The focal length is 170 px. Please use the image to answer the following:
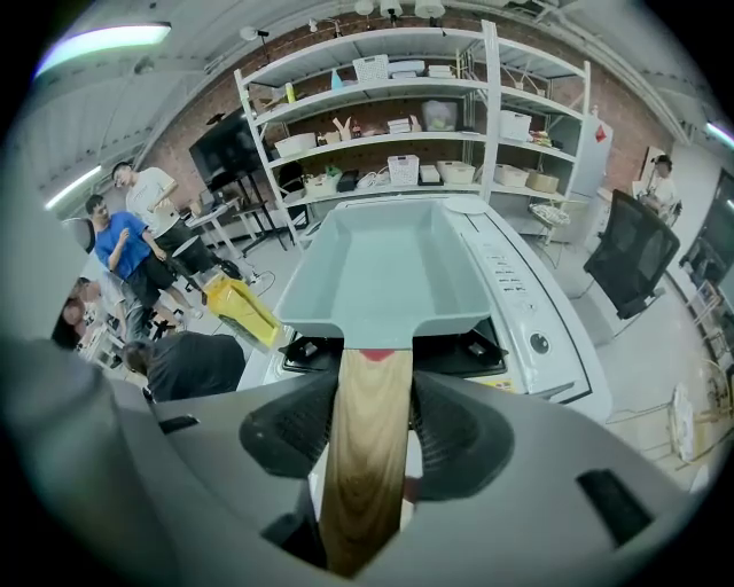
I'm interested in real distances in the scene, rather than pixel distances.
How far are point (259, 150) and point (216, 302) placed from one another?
1.901 m

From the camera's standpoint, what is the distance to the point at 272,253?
6.982 feet

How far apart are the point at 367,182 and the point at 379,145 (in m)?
0.635

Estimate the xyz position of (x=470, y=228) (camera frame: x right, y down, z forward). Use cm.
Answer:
(28.5, -17.3, 44.0)

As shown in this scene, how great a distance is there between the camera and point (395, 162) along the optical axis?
123.4cm

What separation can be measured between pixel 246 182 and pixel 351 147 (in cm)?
158.3

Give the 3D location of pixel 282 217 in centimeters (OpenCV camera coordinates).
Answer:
(-136.1, -111.1, 238.6)

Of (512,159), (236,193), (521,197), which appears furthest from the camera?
(236,193)

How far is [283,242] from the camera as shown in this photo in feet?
7.467

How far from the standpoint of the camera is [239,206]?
215.4 cm

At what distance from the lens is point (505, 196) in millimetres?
1671

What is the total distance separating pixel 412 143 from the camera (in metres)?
1.524

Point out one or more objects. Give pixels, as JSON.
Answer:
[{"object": "pale grey-green rectangular pan", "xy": [390, 268]}]

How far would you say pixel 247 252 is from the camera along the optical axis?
2.319 meters

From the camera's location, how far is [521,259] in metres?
0.328

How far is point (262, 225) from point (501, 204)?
329.3cm

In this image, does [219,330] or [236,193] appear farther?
[236,193]

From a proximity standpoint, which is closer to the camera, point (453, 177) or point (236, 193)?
point (453, 177)
